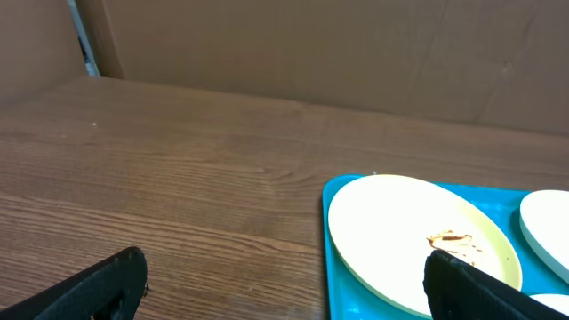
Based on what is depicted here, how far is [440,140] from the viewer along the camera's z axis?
20.40 inches

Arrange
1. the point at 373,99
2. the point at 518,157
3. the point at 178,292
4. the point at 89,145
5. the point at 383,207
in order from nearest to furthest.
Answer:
the point at 178,292 → the point at 383,207 → the point at 89,145 → the point at 518,157 → the point at 373,99

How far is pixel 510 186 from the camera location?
41.7 cm

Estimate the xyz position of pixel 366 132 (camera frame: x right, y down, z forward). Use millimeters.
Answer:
(147, -52, 523)

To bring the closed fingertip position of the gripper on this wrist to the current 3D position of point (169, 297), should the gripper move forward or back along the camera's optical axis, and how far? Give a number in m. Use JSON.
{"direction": "forward", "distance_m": 0.150}

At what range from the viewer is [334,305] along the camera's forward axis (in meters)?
0.239

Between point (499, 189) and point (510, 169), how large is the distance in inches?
4.08

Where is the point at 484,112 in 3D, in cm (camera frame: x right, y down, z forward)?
(39.8, -9.7, 57.1)

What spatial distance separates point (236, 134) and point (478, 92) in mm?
467

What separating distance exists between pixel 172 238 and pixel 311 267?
0.145 m

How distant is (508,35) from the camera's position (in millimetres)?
486

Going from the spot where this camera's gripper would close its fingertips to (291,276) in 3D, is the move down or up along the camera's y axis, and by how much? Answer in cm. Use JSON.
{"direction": "down", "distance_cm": 7.5}

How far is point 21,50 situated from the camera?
0.528 metres

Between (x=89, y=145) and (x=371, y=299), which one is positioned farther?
(x=89, y=145)

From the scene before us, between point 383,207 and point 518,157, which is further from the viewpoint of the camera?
point 518,157

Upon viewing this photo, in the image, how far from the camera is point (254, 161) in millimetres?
421

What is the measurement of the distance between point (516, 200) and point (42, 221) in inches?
22.35

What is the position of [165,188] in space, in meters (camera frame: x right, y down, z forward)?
(-0.148, 0.035, 0.357)

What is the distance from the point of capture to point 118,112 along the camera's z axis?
0.514 meters

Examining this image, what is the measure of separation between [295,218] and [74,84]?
1.876ft

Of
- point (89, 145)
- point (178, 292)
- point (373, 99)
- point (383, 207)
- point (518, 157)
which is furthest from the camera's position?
point (373, 99)

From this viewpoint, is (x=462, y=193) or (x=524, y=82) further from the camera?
(x=524, y=82)

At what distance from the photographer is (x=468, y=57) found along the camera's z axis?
0.516 m

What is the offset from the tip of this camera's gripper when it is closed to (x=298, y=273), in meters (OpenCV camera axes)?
(0.013, 0.073, 0.179)

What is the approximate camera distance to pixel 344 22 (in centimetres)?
51.9

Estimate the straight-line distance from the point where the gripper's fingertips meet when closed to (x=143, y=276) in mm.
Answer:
46

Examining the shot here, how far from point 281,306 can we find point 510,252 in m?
0.235
